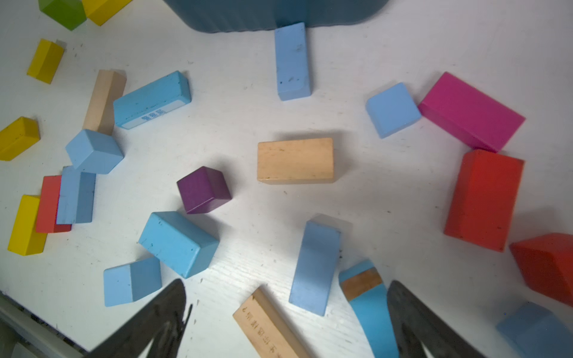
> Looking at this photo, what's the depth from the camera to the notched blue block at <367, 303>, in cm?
Close to 14 cm.
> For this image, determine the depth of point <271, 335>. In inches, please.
I'd estimate 6 in.
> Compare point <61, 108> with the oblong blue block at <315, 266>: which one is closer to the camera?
The oblong blue block at <315, 266>, it seems.
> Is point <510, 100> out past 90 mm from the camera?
yes
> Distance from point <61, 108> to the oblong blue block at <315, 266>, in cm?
36 cm or so.
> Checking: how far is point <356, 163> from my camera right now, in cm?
Around 17 cm.
